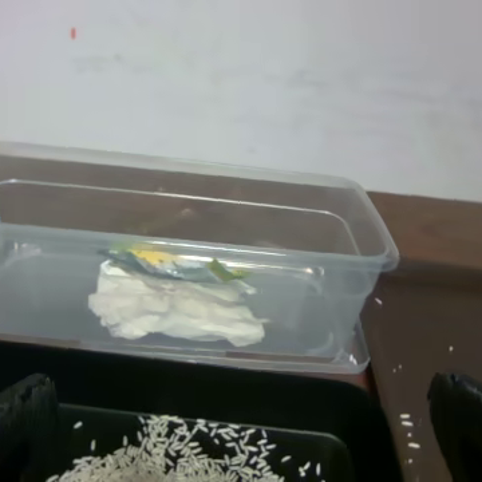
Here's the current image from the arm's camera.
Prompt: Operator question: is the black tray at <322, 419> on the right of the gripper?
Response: Yes

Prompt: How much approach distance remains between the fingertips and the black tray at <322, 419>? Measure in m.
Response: About 0.127 m

